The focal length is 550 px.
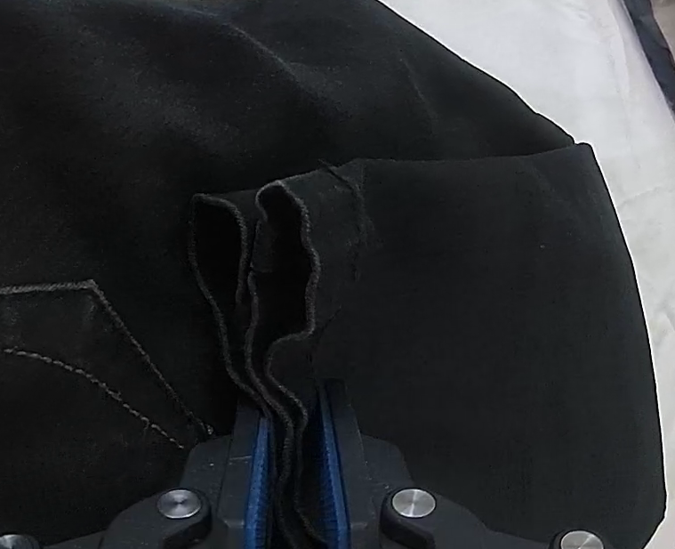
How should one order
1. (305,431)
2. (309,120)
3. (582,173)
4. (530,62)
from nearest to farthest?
(305,431)
(309,120)
(582,173)
(530,62)

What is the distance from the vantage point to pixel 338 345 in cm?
14.7

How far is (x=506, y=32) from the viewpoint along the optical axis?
345 millimetres

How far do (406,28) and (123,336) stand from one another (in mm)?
154

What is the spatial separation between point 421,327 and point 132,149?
99mm

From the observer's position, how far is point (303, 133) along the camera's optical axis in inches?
6.02

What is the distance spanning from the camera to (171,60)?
0.135 m

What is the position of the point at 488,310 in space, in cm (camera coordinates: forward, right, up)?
(18.8, 5.3, -1.3)

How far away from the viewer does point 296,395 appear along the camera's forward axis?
124 mm

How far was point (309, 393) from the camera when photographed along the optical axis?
0.127 metres

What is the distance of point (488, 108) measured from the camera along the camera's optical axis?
0.216m

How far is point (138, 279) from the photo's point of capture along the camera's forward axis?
4.91 inches

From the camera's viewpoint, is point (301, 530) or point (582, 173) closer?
point (301, 530)

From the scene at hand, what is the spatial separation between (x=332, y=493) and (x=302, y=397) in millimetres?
37

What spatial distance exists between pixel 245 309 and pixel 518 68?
297 mm

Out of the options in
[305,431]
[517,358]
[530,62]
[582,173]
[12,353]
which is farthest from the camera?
[530,62]

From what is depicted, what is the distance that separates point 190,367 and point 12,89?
0.263ft

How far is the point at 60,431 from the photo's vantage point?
10.6 cm

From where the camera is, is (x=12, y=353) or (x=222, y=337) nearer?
(x=12, y=353)

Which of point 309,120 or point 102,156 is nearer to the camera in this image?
point 102,156

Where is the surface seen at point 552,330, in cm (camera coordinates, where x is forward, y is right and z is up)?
(20.8, 8.6, -2.3)

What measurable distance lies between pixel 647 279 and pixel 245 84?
0.427m

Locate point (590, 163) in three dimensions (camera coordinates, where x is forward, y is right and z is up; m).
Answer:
(0.260, 0.132, 0.056)
